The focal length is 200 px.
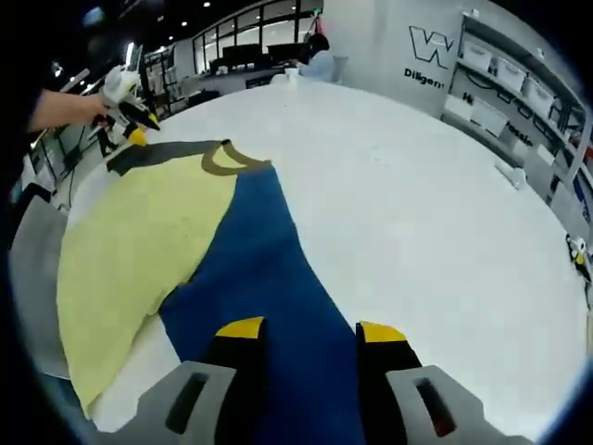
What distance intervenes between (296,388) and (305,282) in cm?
8.4

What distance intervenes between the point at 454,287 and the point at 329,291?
13.1 centimetres

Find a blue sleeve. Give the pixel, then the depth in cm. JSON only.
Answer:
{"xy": [269, 269], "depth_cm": 15.9}

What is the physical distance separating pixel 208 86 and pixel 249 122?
2608mm

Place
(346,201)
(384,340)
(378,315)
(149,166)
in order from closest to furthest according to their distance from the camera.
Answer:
(384,340) < (378,315) < (346,201) < (149,166)

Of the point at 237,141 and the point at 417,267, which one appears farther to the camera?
the point at 237,141

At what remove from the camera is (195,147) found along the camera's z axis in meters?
0.298

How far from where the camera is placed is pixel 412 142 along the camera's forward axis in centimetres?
35.8

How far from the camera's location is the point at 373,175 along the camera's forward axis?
25.7cm

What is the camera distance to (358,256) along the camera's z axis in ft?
0.571

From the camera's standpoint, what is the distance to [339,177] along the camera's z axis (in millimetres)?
249

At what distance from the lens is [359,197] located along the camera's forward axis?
22.6 cm

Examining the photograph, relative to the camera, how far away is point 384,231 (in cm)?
19.4

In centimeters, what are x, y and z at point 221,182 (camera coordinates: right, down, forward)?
(-10.8, -6.3, 22.8)

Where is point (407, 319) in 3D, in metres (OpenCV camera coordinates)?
(0.083, 0.072, 0.136)

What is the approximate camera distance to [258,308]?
138 millimetres

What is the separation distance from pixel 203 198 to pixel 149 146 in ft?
1.163

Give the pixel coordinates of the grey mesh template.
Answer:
[32,278]
